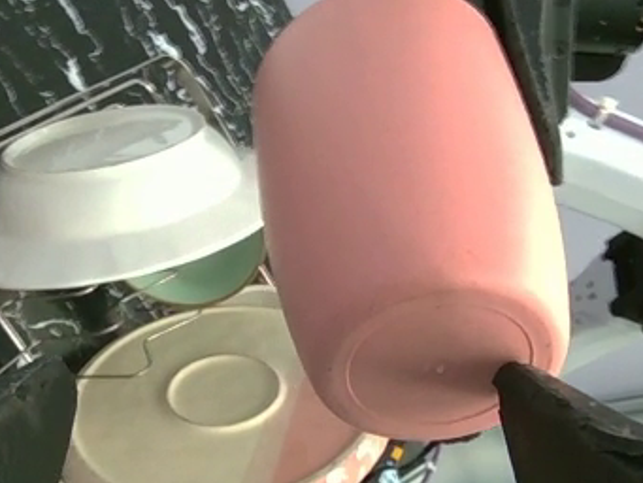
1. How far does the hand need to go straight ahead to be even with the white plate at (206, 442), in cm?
11.5 cm
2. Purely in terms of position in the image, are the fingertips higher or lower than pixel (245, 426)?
higher
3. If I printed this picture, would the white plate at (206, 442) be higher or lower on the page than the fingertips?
lower
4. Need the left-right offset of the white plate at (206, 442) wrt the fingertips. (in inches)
left: 2.0 in
